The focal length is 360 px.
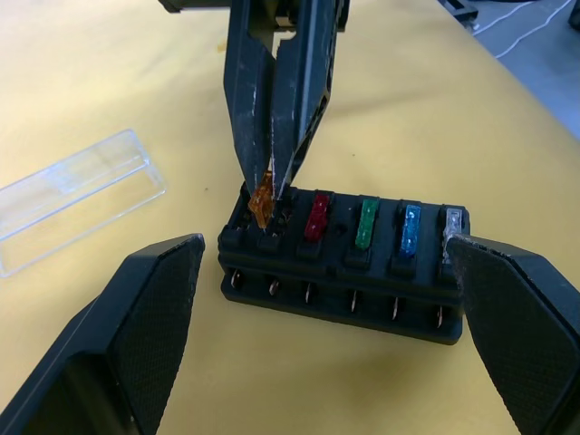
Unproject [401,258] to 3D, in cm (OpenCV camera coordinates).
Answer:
(3.9, 1.5, 12.5)

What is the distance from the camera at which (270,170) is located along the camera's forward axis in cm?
12.7

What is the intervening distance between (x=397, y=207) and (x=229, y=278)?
0.074 m

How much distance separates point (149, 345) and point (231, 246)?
7.2 centimetres

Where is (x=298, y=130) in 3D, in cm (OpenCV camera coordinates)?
(0.3, -2.7, 11.1)

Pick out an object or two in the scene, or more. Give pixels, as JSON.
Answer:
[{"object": "clear cover", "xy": [72, 196]}]

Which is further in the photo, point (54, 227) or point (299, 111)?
point (54, 227)

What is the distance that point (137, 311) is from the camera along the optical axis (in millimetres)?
64

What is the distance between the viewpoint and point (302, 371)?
0.450 ft

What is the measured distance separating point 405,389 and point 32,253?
0.189 m

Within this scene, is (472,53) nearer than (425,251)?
No

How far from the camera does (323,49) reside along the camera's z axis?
4.18 inches

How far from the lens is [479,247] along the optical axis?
0.084 meters

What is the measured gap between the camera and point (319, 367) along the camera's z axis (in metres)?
0.137

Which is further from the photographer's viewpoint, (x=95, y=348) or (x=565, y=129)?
(x=565, y=129)

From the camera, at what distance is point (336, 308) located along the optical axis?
14.1 cm

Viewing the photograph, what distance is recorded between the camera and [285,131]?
0.112 meters

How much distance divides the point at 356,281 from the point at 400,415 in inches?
1.87
